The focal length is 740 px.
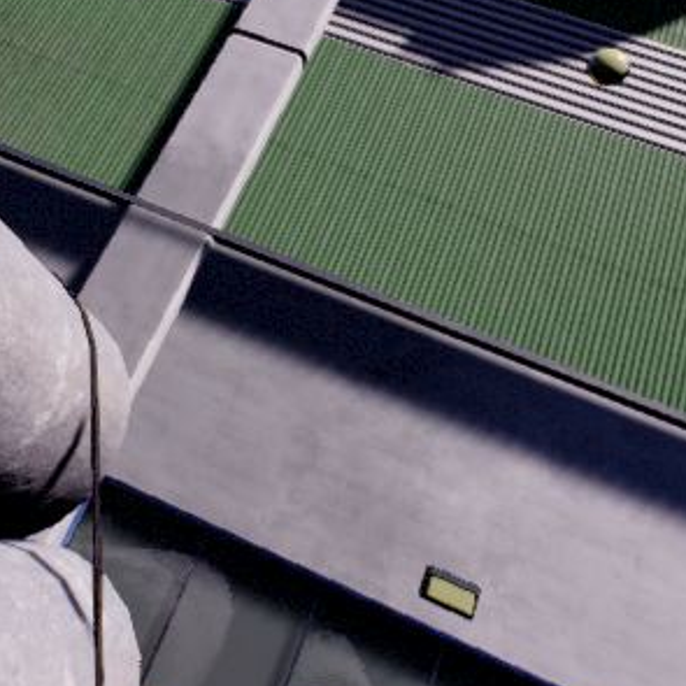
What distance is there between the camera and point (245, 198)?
8120 mm

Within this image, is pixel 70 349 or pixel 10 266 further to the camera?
pixel 70 349

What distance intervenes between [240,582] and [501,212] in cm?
453

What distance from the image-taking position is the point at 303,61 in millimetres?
8492

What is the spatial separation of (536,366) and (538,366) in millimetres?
32

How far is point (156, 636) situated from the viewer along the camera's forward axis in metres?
7.24

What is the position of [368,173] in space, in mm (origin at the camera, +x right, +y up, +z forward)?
(284, 1958, 8225)

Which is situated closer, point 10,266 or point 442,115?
point 10,266

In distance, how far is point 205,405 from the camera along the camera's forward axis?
24.9 ft

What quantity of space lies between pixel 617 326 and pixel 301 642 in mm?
4275

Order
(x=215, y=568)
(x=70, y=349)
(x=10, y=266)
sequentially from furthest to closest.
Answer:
(x=215, y=568), (x=70, y=349), (x=10, y=266)

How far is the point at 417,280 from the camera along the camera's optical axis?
26.0 ft

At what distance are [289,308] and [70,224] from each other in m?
2.60

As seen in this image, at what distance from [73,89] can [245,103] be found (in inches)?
84.2

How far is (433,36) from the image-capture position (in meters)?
8.69

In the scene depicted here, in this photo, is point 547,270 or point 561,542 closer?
point 561,542

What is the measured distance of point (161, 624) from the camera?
7264mm

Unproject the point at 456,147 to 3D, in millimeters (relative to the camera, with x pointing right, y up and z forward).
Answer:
(1310, 2283, 8329)

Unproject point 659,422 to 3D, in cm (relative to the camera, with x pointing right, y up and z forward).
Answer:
(308, -68, 765)

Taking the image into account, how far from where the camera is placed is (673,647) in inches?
284

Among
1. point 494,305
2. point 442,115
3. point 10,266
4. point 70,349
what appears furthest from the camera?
point 442,115

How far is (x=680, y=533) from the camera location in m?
7.42

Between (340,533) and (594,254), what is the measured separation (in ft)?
12.7
